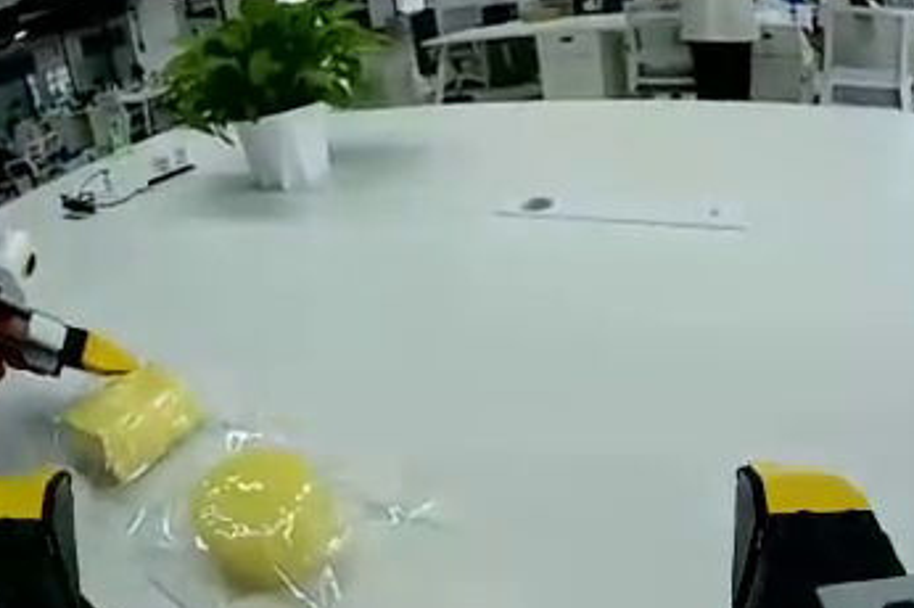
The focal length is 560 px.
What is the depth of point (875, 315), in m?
0.323
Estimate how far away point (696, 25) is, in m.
2.259
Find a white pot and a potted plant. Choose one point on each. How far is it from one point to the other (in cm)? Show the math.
White pot: at (286, 149), depth ≈ 88.1 cm
Potted plant: at (257, 77), depth ≈ 74.1 cm
Gap in the image plane ≈ 8.3 cm
Depth gap = 88.1 - 74.1 = 14.0 cm
Distance = √(gap in the image plane² + depth gap²) = √(8.3² + 14.0²) = 16.3 cm
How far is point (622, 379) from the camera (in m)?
0.350
